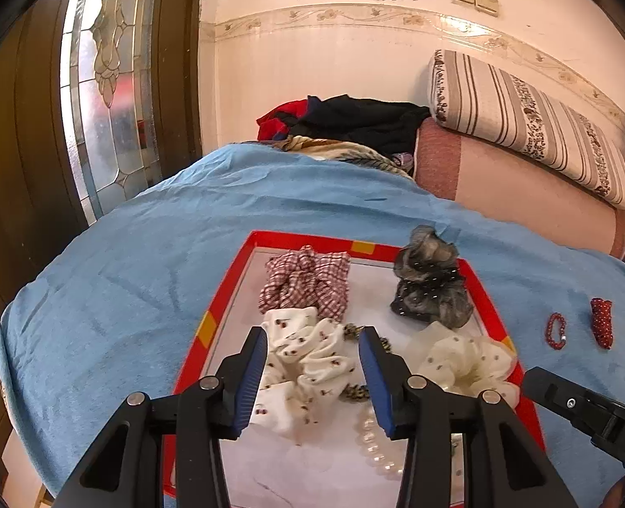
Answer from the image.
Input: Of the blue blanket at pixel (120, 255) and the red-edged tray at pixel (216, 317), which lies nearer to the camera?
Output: The red-edged tray.
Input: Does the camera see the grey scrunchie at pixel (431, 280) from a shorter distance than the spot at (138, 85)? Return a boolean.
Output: True
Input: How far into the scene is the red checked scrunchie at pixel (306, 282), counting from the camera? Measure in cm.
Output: 21.8 centimeters.
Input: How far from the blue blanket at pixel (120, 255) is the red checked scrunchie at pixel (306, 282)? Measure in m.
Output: 0.270 meters.
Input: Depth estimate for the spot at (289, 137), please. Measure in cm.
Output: 63.0 centimeters.
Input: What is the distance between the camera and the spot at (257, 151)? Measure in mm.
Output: 569 millimeters.
